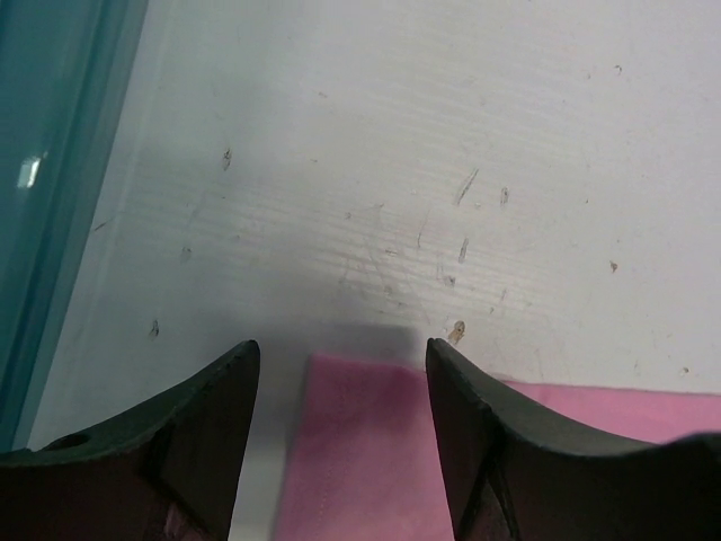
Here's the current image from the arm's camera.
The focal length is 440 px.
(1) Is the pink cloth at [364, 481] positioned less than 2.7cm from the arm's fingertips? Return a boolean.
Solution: false
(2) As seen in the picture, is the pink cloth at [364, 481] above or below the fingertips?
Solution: below
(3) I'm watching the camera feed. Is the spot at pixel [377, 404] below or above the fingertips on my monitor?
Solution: below
